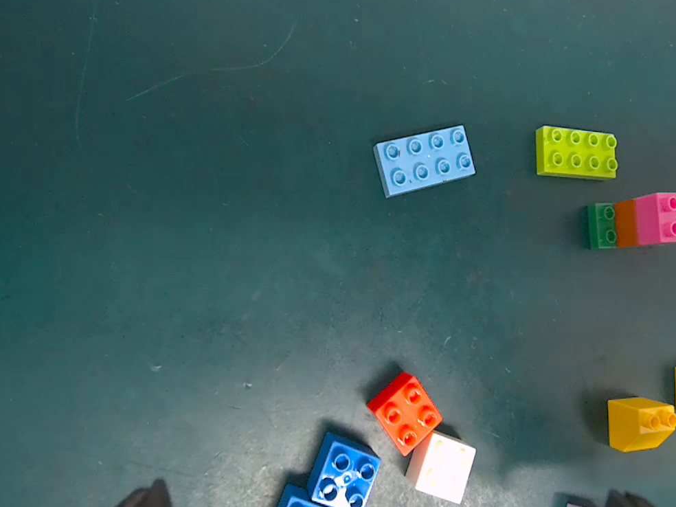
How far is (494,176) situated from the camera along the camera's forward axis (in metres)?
0.310

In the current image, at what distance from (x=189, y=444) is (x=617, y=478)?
11.50 inches

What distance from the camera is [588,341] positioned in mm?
315

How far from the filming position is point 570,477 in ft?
0.998

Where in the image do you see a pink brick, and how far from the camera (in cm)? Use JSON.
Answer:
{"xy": [667, 217], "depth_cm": 28.1}

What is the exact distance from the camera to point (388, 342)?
0.286 metres

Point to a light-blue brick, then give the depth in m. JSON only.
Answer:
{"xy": [423, 160], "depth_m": 0.292}

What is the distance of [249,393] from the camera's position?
0.267m

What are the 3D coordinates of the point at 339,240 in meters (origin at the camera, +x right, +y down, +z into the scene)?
(0.002, -0.007, 0.285)

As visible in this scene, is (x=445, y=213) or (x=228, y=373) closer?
(x=228, y=373)

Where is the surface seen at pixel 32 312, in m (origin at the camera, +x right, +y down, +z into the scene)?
(-0.151, 0.028, 0.250)

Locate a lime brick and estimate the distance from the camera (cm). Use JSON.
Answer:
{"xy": [576, 152], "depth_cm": 31.2}

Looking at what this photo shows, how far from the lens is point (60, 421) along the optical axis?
0.249 metres

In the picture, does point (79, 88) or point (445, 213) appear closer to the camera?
point (79, 88)

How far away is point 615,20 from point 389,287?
0.896ft

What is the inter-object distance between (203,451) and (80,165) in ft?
0.515

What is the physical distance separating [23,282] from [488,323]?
0.866ft

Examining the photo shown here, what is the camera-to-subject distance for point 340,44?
11.62 inches

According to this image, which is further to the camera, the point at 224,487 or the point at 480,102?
the point at 480,102

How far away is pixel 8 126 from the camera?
256 mm
